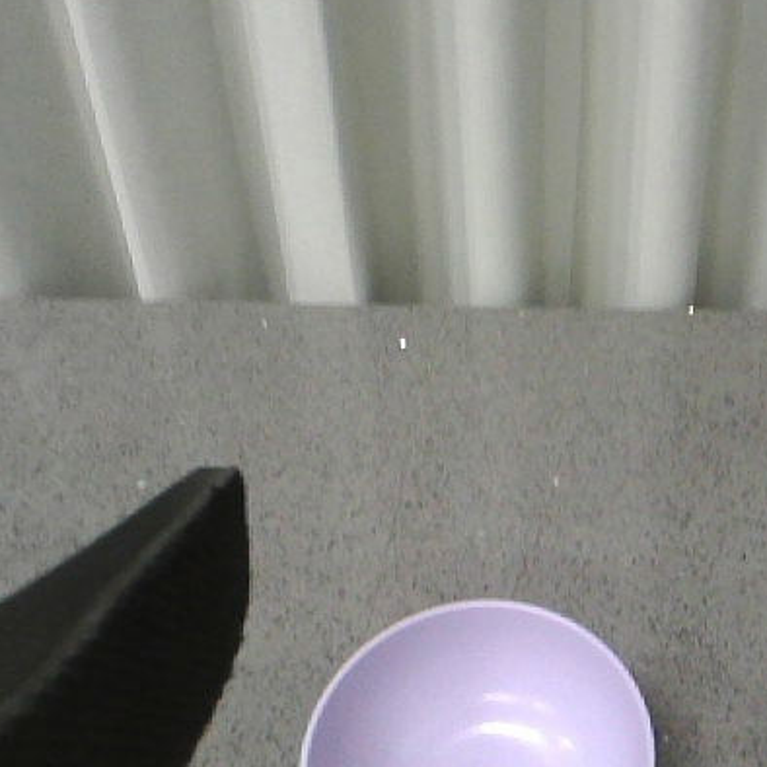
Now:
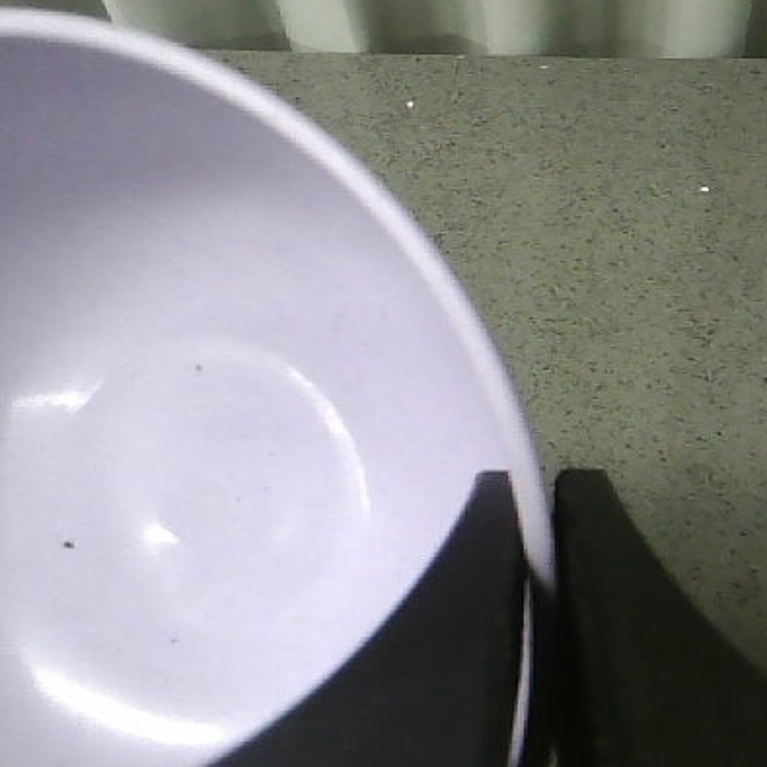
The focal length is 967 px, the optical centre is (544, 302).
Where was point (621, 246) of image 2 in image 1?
[596, 447]
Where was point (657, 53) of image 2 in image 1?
[617, 304]
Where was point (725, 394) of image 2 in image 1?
[701, 569]
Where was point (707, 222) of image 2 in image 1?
[673, 429]
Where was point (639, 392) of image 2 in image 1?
[620, 567]
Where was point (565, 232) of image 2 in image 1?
[543, 435]
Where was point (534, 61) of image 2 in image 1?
[513, 309]
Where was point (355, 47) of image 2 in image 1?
[354, 295]
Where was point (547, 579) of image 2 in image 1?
on the gripper
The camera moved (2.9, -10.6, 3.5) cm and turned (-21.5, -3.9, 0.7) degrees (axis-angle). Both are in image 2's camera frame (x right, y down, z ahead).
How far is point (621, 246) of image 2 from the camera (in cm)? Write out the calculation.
Match in image 1: (596, 447)
Lens distortion: small
Without the rotation = (596, 447) rotated by (21.5, 3.9, -0.7) degrees = (664, 78)
Disparity in y = 78 − 246 = -168 px
Pixels from centre = 78 − 302 = -224 px
Depth = (focal length × move down − pixels from centre × move ahead) / disparity = (967 × (-10.6) − (-224) × 3.5) / (-168) = (-10250.2 − (-784)) / (-168) = -9466.2 / (-168) = 56.3 cm
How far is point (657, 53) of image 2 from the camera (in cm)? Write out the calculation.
Match in image 1: (617, 304)
Lens distortion: small
Without the rotation = (617, 304) rotated by (21.5, 3.9, -0.7) degrees = (690, -80)
Disparity in y = -80 − 53 = -133 px
Pixels from centre = -80 − 302 = -382 px
Depth = (focal length × move down − pixels from centre × move ahead) / disparity = (967 × (-10.6) − (-382) × 3.5) / (-133) = (-10250.2 − (-1337)) / (-133) = -8913.2 / (-133) = 67.0 cm
